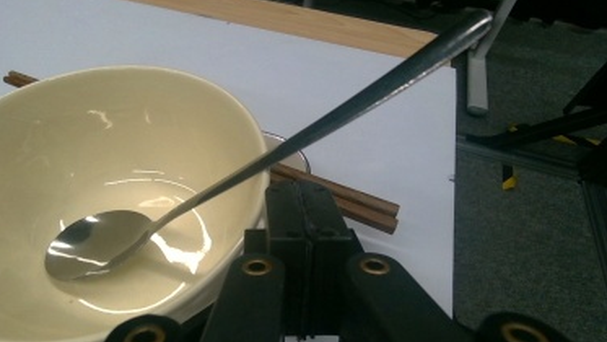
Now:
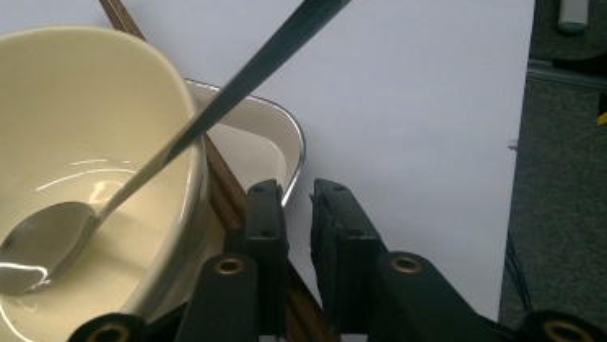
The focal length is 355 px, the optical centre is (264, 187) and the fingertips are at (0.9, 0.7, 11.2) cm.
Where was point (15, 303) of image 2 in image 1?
[64, 286]
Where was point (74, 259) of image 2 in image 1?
[126, 255]
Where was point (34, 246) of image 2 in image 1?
[88, 241]
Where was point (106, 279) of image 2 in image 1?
[148, 279]
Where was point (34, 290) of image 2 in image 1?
[82, 279]
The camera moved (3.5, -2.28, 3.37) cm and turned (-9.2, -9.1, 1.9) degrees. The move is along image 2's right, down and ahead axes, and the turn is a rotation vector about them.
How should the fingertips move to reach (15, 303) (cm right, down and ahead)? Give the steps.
Match in image 1: (64, 286)
Lens distortion: small
Corrected for the turn = (64, 286) rotated by (9.2, 9.1, -1.9) degrees = (140, 227)
Parallax in x = 140 - 15 = 125 px
Pixels from centre = 140 - 264 = -124 px
Depth = (focal length * move right - pixels from centre * move ahead) / parallax = (355 * 3.5 - (-124) * 3.37) / 125 = (1242.5 - (-417.88)) / 125 = 1660.38 / 125 = 13.3 cm
Right of the camera = (x - centre x) * depth / focal length = (15 - 264) * 13.3 / 355 = -9.3 cm
Down from the camera = (y - centre y) * depth / focal length = (303 - 187) * 13.3 / 355 = 4.3 cm
Offset = (right, down, depth) - fingertips = (-9.3, 4.3, 13.3) - (0.9, 0.7, 11.2) = (-10.2, 3.6, 2.1) cm
Is that point where the fingertips would close? no
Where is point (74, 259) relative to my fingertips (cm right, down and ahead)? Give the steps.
Match in image 1: (126, 255)
Lens distortion: small
Corrected for the turn = (126, 255) rotated by (9.2, 9.1, -1.9) degrees = (191, 199)
Parallax in x = 191 - 74 = 117 px
Pixels from centre = 191 - 264 = -73 px
Depth = (focal length * move right - pixels from centre * move ahead) / parallax = (355 * 3.5 - (-73) * 3.37) / 117 = (1242.5 - (-246.01)) / 117 = 1488.51 / 117 = 12.7 cm
Right of the camera = (x - centre x) * depth / focal length = (74 - 264) * 12.7 / 355 = -6.8 cm
Down from the camera = (y - centre y) * depth / focal length = (259 - 187) * 12.7 / 355 = 2.6 cm
Offset = (right, down, depth) - fingertips = (-6.8, 2.6, 12.7) - (0.9, 0.7, 11.2) = (-7.7, 1.9, 1.5) cm
Is that point where the fingertips would close? no
